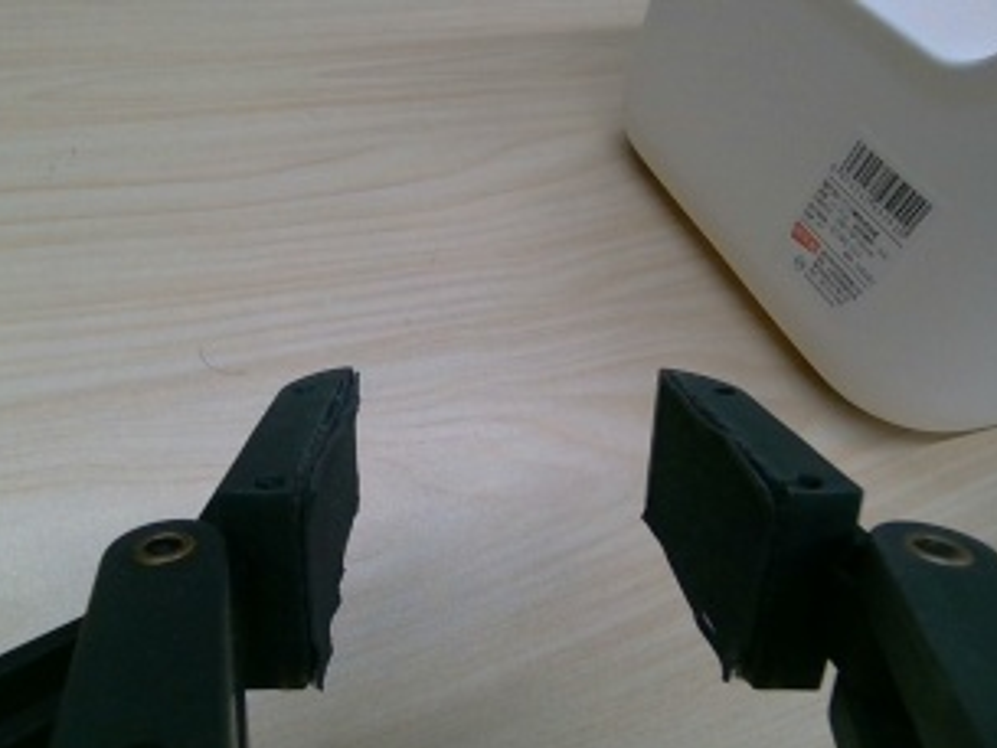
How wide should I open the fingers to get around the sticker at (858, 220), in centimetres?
3.4 centimetres
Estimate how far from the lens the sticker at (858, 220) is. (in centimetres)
16.7 centimetres
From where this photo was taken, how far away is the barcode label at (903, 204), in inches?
6.1 inches
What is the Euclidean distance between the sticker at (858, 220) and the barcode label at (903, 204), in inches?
0.5 inches
